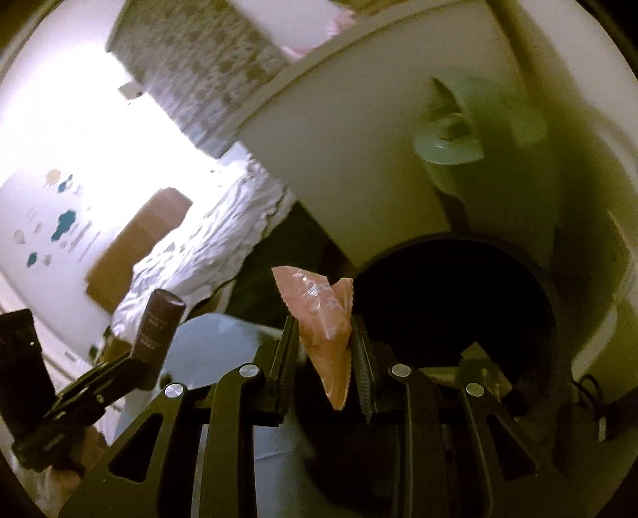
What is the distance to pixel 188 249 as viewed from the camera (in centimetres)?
162.7

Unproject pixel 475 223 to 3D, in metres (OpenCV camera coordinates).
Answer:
(0.178, -0.048, 0.240)

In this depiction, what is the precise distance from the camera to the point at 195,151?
1.991 meters

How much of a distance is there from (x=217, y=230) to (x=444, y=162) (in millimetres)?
1347

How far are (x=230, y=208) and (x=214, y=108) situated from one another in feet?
3.187

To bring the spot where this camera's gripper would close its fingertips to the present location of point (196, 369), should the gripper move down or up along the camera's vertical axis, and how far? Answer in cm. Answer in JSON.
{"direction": "down", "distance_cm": 10.4}

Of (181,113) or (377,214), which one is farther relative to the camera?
(181,113)

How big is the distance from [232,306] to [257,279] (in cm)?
12.1

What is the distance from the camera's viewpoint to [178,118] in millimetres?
1693

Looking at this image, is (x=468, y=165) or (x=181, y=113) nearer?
(x=468, y=165)

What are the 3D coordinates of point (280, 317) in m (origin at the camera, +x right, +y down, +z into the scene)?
(-0.125, 0.159, 0.746)

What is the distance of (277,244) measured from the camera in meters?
0.863

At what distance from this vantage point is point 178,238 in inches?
81.67

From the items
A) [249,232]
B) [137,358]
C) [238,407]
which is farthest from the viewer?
[249,232]

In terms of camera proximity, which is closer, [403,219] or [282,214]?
[403,219]

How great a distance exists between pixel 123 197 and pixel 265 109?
273.0cm

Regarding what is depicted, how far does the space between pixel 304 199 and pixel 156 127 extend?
240.9 cm

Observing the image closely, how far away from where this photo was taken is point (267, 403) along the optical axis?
0.069 m

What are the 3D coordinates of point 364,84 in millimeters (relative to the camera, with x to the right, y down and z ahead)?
(72, -300, 322)

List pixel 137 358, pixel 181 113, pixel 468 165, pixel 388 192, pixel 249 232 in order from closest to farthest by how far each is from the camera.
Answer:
pixel 137 358 → pixel 468 165 → pixel 388 192 → pixel 249 232 → pixel 181 113

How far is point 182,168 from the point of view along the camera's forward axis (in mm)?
2222

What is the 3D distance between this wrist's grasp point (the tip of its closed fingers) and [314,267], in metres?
0.810

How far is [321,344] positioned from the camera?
0.107 metres

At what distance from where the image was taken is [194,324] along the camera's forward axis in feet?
1.208

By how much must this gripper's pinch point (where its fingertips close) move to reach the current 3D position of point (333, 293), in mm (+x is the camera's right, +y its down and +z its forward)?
(5, -22, -2)

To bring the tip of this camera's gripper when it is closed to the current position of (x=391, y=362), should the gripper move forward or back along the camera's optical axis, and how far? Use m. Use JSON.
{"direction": "back", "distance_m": 0.044}

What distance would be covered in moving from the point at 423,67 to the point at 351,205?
1.134 ft
